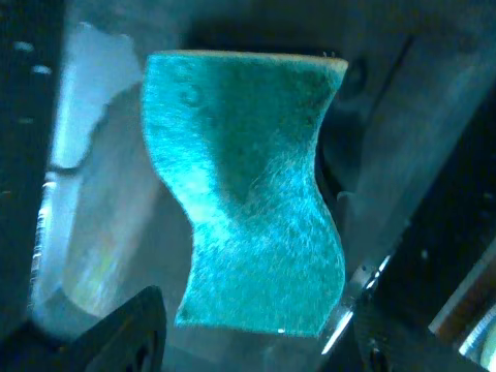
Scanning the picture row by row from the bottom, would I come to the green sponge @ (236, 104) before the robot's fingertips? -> No.
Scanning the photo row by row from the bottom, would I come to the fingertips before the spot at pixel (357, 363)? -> No.
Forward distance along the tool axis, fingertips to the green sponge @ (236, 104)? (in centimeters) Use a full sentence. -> Along the tool axis, the green sponge sits beyond the tool tip by 4.3 centimeters.
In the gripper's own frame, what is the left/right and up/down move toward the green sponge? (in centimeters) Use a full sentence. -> Aligning the claw with the green sponge in the end effector's frame takes 0.8 centimeters to the left and 4.7 centimeters up.
